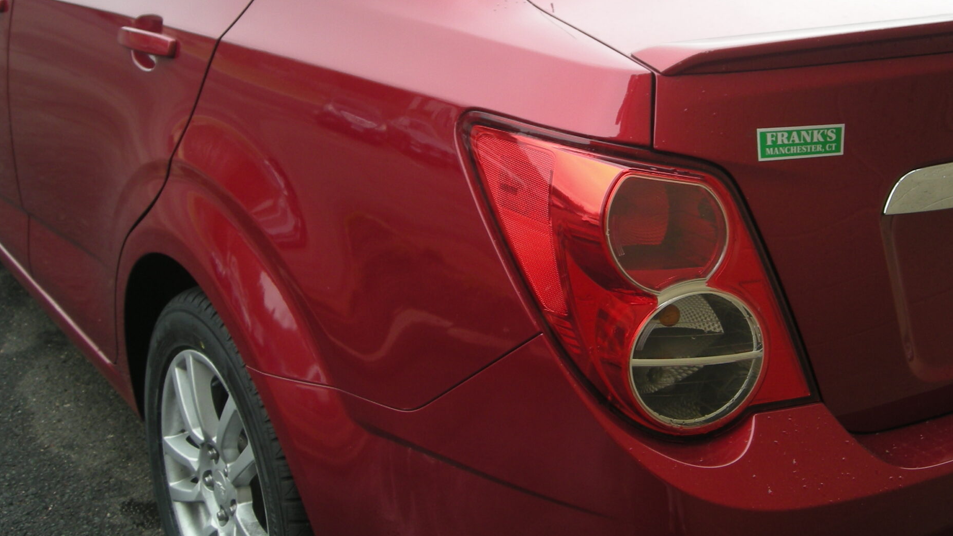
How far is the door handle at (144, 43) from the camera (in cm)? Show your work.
Opposite edges: (117, 35), (177, 49)
True span ≈ 9.1 cm
Span in pixels = √((177 - 117)² + (49 - 35)²) = 62 px
Focal length ≈ 1340 px
Depth = focal length × true span / span in pixels = 1340 × 9.1 / 62 = 196.7 cm
